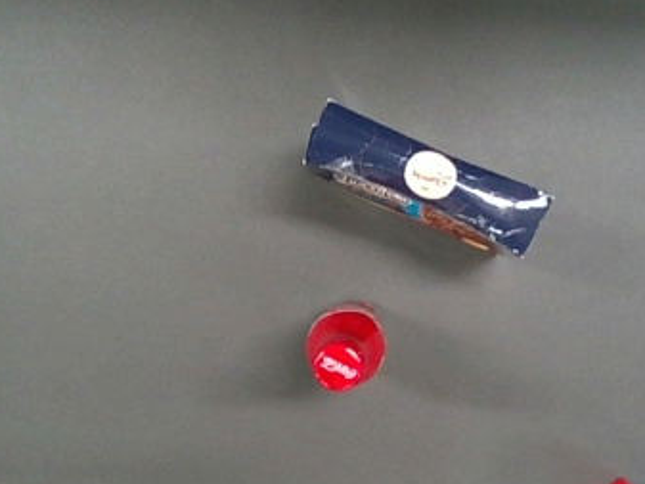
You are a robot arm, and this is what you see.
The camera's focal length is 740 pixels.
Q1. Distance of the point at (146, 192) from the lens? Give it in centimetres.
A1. 60cm

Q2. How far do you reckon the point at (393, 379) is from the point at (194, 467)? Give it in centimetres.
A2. 18cm

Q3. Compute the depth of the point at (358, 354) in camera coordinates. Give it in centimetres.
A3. 41cm

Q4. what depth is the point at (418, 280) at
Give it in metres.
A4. 0.58m

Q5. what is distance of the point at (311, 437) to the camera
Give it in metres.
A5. 0.59m

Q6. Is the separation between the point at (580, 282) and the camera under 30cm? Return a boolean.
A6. false

